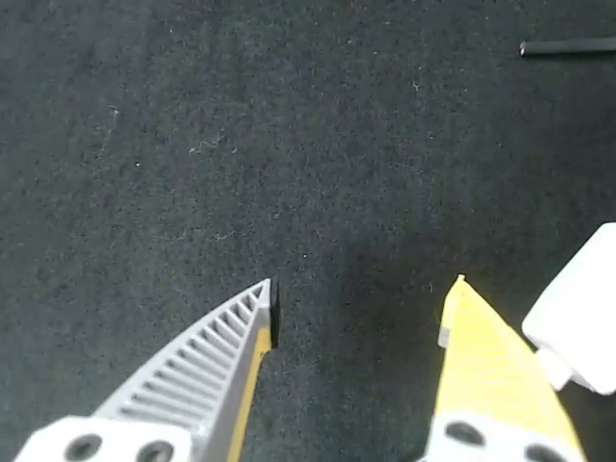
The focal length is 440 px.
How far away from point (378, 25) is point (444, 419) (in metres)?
0.144

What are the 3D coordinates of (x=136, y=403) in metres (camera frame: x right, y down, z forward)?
(-0.030, 0.033, 0.083)

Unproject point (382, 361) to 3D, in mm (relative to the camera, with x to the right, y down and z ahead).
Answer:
(30, 48, 156)

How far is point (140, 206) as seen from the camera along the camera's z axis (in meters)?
0.172

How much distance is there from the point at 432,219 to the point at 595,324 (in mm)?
58

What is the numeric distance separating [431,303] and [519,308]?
0.097 feet

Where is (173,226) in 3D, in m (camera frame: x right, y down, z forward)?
(-0.048, 0.000, 0.170)

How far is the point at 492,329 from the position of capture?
103mm

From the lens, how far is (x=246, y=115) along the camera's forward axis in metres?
0.171

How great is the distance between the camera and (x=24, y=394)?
0.555ft

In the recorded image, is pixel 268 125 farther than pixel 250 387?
Yes

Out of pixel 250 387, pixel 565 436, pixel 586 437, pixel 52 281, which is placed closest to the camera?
pixel 565 436

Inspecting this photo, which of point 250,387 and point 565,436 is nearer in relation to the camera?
point 565,436

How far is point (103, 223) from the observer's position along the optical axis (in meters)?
0.173

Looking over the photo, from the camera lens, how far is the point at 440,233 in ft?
0.519

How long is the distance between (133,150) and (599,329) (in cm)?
17.1

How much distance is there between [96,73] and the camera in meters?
0.180

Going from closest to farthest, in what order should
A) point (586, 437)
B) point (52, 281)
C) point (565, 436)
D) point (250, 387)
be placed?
point (565, 436)
point (250, 387)
point (586, 437)
point (52, 281)

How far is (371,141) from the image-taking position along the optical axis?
16.4 centimetres

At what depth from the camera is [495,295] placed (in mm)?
154

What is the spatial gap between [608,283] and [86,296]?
0.589 feet

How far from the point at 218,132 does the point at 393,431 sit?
0.418 ft
